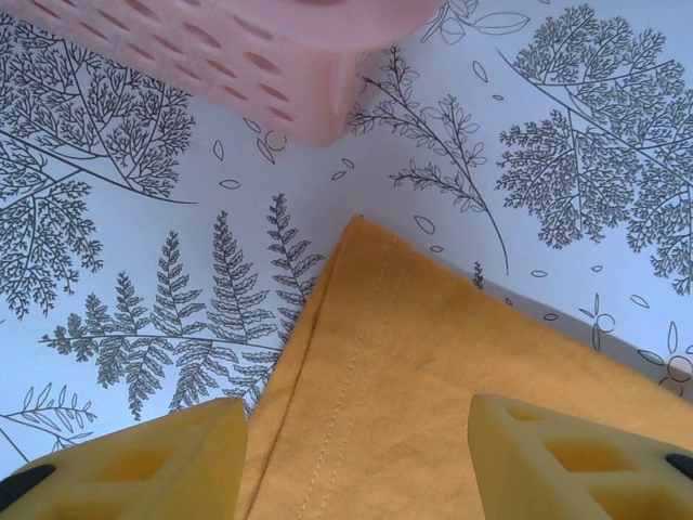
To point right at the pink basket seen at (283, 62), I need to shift 0.02 m left and 0.07 m up.
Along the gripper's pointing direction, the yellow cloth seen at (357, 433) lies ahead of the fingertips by 0.03 m.
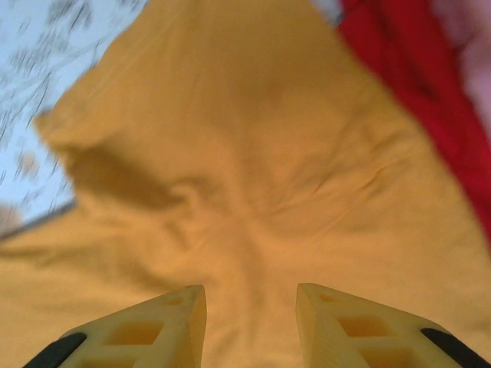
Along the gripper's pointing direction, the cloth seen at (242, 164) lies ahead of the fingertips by 0.10 m.
